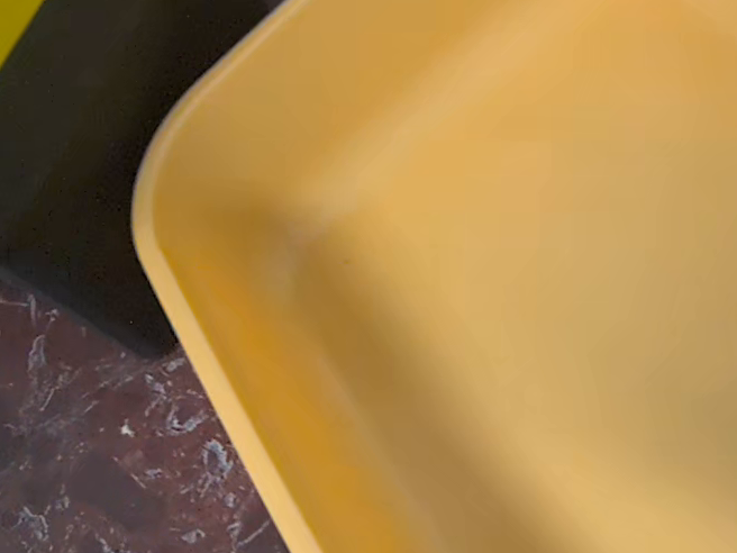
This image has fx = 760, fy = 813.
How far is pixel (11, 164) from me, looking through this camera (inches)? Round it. Approximately 9 inches.
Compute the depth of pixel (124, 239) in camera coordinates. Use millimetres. Approximately 292 millimetres.
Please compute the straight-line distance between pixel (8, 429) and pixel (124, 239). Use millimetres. Approximately 122 millimetres.
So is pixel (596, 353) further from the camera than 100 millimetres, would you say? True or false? True.
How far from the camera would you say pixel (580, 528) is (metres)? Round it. Approximately 0.23 metres.
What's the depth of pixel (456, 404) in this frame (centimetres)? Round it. Approximately 27 centimetres.
